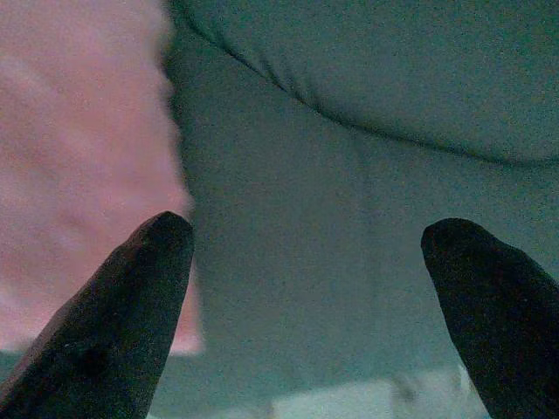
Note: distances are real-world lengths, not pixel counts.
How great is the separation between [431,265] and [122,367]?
0.266 feet

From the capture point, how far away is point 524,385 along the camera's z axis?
6.5 cm

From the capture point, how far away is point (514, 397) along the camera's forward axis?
6.7cm

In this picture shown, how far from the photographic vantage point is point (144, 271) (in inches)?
2.79

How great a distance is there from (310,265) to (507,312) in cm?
15.9

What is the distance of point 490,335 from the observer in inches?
2.91

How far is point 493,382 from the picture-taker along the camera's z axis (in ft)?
0.241

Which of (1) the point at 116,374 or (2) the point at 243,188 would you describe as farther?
(2) the point at 243,188

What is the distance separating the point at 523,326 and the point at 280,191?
160 millimetres

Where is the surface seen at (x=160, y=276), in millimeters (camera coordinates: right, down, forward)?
(-26, 15, 75)

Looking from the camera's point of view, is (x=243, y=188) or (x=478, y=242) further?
(x=243, y=188)

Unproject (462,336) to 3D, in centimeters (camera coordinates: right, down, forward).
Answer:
(4.4, 3.1, 8.5)

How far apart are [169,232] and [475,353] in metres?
0.077

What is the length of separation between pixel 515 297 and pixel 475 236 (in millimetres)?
23

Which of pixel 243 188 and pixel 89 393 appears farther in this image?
pixel 243 188

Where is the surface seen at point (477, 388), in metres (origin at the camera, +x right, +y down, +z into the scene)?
(0.043, 0.040, 0.078)

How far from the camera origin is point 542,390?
0.200 feet

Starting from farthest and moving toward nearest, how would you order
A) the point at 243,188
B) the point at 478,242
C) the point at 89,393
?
the point at 243,188
the point at 478,242
the point at 89,393

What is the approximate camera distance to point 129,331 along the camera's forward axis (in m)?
0.062

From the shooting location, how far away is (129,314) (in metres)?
0.063

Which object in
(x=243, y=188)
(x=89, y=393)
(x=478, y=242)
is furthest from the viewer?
(x=243, y=188)

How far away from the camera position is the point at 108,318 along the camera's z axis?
61mm
